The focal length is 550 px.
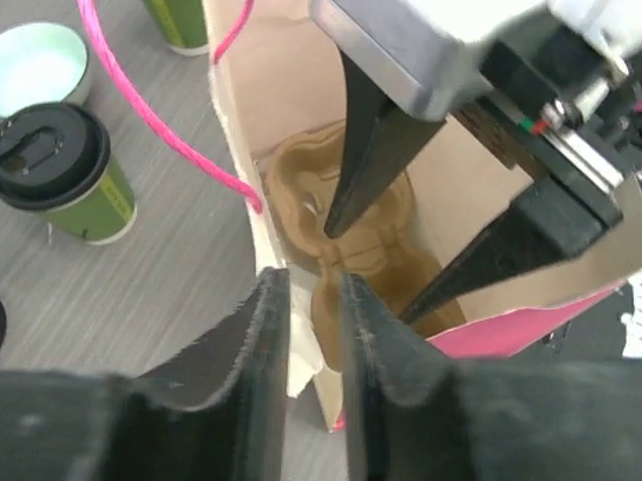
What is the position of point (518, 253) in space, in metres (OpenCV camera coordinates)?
(0.061, 0.004, 0.169)

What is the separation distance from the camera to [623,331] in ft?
1.43

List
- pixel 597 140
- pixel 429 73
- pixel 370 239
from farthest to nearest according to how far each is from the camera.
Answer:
pixel 370 239
pixel 597 140
pixel 429 73

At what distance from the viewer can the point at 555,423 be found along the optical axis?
3.3cm

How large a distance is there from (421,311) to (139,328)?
0.969 ft

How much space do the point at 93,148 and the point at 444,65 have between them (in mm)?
341

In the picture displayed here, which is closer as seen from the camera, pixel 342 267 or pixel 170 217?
pixel 342 267

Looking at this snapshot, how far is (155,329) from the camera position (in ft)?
1.48

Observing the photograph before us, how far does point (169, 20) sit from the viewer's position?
1.642ft

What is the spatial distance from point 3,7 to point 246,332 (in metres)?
0.66

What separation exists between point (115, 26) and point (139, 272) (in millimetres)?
288

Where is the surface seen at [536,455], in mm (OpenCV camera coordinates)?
(12, 12, 31)

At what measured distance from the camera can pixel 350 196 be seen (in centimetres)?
23.1

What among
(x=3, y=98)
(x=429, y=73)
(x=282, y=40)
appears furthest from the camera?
(x=3, y=98)

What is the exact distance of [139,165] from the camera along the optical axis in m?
0.51

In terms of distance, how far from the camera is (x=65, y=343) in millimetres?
450

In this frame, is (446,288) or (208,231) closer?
(446,288)

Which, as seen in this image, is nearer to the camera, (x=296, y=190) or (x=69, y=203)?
(x=69, y=203)

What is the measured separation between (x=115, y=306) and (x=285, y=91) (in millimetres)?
244

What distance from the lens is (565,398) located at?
33 millimetres

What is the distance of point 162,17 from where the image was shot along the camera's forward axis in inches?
19.72

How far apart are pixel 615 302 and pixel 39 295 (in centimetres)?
48.2

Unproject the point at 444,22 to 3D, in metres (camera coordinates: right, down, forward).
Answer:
(0.022, -0.039, 0.094)
